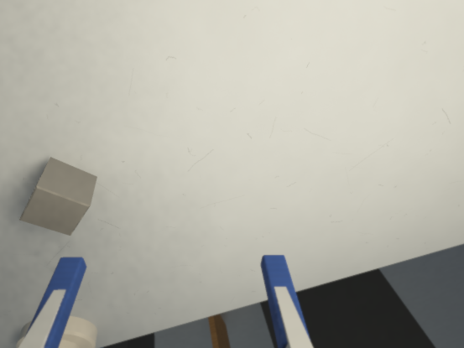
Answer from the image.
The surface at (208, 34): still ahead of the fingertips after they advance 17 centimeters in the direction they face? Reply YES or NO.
NO
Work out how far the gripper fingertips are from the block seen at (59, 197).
about 10.5 centimeters
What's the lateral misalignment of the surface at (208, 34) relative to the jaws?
1.9 centimeters to the right
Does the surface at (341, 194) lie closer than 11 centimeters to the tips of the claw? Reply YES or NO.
NO
